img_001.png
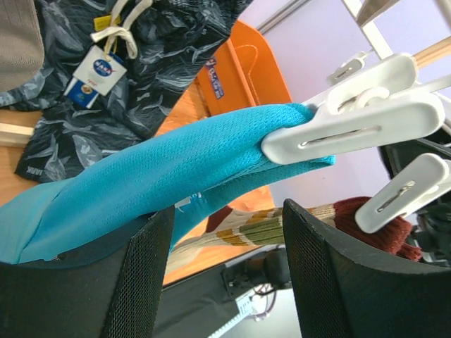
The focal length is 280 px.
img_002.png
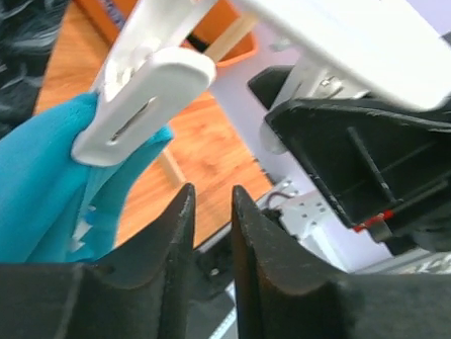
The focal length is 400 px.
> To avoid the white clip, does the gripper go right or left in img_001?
Left
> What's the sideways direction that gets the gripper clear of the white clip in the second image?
Right
